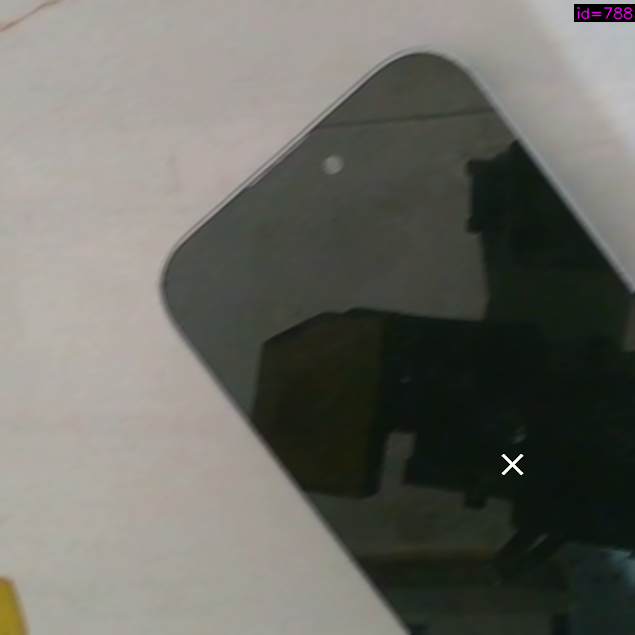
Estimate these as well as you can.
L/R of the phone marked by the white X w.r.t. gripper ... right
